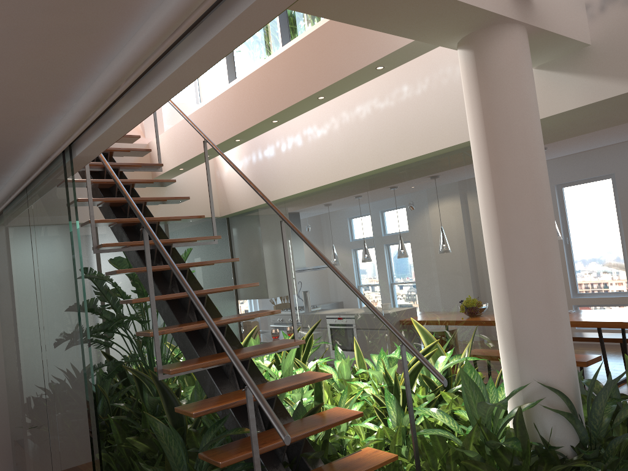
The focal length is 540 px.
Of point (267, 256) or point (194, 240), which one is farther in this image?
point (267, 256)

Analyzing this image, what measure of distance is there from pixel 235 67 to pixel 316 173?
298 cm

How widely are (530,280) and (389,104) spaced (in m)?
2.09

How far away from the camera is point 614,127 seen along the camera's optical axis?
5.11 metres

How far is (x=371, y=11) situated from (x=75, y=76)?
1176mm

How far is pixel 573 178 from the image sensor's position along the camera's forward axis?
25.6ft

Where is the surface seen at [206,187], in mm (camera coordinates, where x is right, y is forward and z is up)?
(-1231, 6219, 544)

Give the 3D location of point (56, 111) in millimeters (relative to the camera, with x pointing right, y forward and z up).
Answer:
(-1084, 2287, 520)

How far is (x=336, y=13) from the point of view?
2203 millimetres

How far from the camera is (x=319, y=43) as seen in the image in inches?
139

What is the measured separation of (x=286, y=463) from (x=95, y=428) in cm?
99

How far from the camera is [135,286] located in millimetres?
4362

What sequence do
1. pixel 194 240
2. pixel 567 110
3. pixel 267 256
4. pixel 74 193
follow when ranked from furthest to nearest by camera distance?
pixel 267 256, pixel 194 240, pixel 567 110, pixel 74 193

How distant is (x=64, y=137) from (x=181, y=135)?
112 inches

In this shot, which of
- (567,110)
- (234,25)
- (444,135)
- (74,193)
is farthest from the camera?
(444,135)

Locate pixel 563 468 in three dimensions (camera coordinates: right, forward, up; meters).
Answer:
(1.01, 2.20, -0.94)

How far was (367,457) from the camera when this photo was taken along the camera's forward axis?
2446mm

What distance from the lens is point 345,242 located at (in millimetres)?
4819

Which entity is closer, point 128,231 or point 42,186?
point 42,186

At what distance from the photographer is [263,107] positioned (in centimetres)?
408

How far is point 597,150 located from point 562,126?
468 cm

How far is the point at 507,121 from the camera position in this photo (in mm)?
2484

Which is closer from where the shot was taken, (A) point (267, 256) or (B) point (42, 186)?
(B) point (42, 186)
